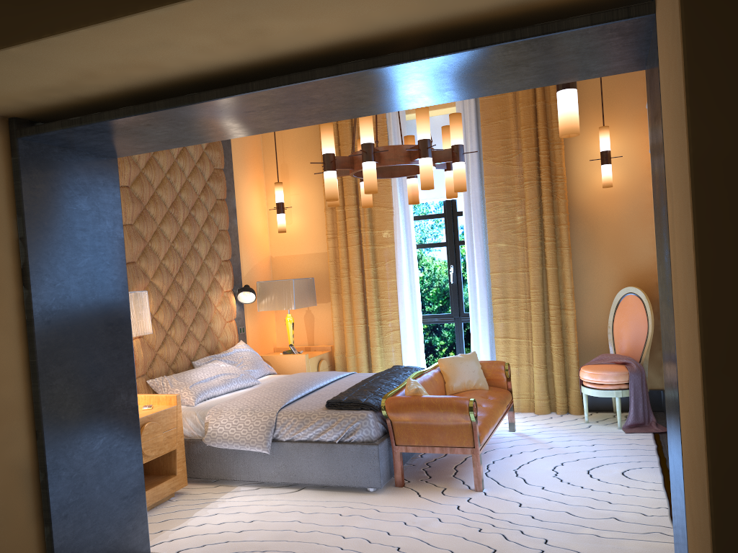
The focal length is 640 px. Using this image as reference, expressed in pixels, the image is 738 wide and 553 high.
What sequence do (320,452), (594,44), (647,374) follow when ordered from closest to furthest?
(594,44) → (320,452) → (647,374)

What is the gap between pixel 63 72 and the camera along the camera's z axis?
2173 mm

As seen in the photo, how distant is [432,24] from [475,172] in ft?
13.8

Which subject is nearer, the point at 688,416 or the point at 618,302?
the point at 688,416

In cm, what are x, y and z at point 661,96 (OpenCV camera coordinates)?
(81, -54, 177)

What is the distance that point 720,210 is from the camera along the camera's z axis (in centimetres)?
128

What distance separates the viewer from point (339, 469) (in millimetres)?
4193

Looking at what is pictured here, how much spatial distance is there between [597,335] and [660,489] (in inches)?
88.6

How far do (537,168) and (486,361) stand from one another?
185cm

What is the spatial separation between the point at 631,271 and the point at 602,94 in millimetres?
1622

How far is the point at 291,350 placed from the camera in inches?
254

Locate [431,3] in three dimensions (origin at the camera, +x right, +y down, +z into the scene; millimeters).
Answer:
(178, -820, 1826)

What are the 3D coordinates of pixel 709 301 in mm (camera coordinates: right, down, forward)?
(689, 23, 1293)

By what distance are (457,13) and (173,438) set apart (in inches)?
135

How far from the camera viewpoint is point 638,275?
5770mm

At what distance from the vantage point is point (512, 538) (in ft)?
10.9

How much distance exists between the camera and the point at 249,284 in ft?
21.8

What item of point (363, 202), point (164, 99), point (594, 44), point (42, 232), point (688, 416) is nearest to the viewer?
point (688, 416)

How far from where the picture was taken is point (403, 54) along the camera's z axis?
2057 mm

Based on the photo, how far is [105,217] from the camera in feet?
10.2

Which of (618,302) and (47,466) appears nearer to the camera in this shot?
(47,466)

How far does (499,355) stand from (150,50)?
4734mm

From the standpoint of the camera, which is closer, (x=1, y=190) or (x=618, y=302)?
(x=1, y=190)
